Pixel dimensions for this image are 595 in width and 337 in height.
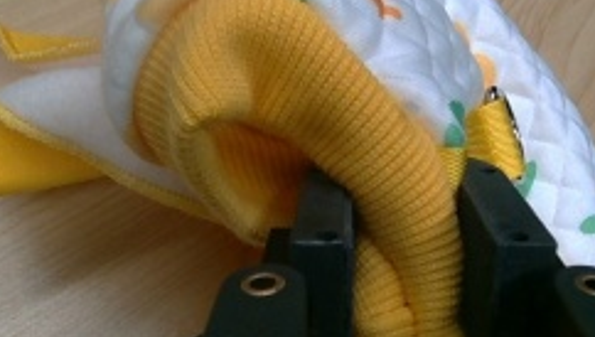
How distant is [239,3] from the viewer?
0.077 m

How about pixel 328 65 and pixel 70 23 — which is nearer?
pixel 328 65

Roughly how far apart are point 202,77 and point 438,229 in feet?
0.143

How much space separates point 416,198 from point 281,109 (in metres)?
0.025

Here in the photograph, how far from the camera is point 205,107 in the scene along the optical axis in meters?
0.080

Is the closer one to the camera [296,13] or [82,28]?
[296,13]

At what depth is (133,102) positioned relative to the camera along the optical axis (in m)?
0.092

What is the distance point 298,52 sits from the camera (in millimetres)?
77

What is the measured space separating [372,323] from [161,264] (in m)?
0.098

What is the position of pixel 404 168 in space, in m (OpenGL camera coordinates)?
(0.017, 0.000, -0.082)

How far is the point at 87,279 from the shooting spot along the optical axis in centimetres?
16.1

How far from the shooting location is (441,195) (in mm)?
85

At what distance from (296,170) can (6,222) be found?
113mm

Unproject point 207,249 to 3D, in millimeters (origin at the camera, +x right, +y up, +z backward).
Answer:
(-28, -26, -171)

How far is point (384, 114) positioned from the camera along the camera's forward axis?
8.0 cm

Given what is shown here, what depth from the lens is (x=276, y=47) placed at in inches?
3.04

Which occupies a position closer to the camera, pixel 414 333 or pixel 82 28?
pixel 414 333

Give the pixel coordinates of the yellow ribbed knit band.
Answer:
(256,33)
